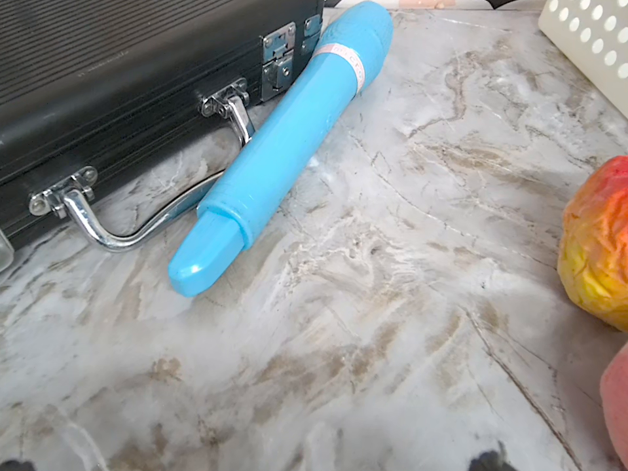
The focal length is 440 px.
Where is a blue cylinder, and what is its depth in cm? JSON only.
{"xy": [238, 208], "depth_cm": 20.3}
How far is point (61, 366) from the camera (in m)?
0.186
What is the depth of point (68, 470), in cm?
16.3
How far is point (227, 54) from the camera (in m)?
0.243
